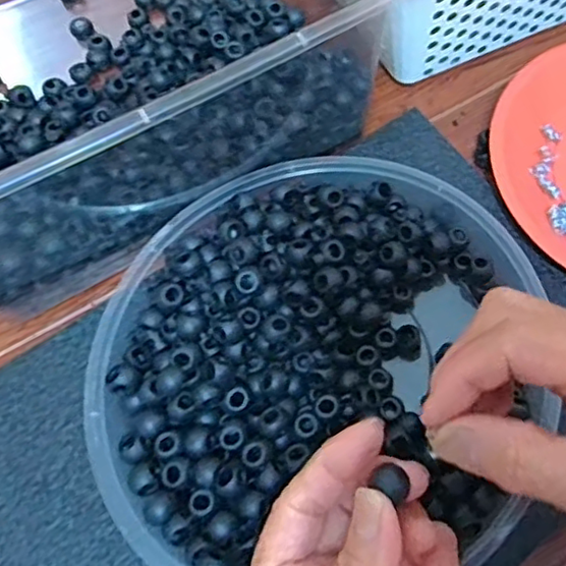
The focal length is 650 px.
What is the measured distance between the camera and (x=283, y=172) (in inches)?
15.19

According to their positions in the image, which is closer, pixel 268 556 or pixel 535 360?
pixel 535 360

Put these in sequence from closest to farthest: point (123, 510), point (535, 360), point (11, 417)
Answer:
1. point (535, 360)
2. point (123, 510)
3. point (11, 417)

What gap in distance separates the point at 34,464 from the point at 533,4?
411 millimetres

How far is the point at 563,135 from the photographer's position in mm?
412

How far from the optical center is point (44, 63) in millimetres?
493

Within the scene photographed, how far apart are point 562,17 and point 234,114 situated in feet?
0.838

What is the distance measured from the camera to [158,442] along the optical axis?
0.350 m

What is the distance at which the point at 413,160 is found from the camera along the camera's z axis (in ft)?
1.363

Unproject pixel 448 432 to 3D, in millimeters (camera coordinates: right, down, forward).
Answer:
(61, 54, 234)

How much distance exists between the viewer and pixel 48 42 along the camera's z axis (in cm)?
50.2

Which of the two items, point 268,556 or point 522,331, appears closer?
point 522,331

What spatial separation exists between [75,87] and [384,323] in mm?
273

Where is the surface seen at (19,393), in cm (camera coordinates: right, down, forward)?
(-13.9, 5.8, 40.0)

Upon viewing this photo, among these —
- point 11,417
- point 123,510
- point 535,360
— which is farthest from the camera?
point 11,417

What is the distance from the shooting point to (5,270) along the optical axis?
358 millimetres

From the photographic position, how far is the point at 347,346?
14.67 inches

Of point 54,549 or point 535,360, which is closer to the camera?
point 535,360

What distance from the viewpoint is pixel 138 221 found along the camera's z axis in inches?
15.05

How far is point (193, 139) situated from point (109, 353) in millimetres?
132

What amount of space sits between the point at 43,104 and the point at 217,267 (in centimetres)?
19.9

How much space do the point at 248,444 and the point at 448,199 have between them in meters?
0.172

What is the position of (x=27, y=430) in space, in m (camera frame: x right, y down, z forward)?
(-0.131, 0.076, 0.392)
